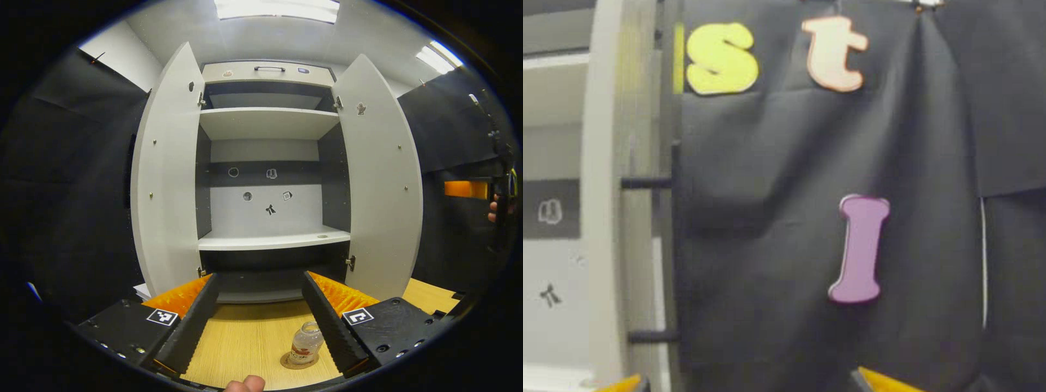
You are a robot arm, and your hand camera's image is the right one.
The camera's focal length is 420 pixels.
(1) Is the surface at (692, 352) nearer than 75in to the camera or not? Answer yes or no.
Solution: Yes.
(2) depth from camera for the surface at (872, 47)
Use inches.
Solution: 44.9in.
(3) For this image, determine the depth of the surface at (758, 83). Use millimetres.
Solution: 1097mm.
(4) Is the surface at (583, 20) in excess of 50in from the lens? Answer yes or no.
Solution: No.
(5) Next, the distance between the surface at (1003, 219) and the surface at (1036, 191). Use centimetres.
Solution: 13.8cm.
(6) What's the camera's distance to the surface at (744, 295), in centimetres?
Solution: 100.2cm.
